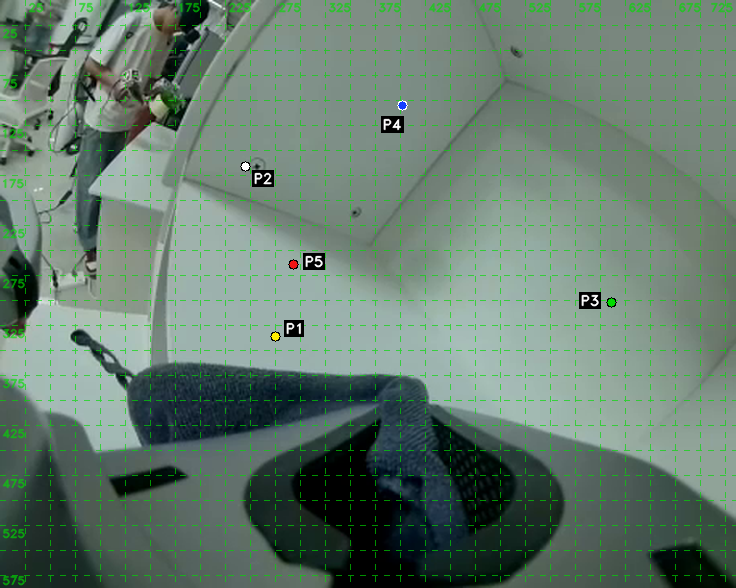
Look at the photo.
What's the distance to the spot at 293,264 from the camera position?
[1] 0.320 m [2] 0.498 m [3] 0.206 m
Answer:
3
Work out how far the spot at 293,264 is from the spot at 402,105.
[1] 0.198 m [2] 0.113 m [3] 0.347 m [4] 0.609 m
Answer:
1
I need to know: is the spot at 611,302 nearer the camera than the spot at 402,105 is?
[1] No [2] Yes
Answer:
2
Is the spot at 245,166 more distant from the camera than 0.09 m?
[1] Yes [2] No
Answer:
1
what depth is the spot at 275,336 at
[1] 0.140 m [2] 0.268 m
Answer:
1
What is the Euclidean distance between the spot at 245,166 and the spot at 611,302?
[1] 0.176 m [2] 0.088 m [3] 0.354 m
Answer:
3
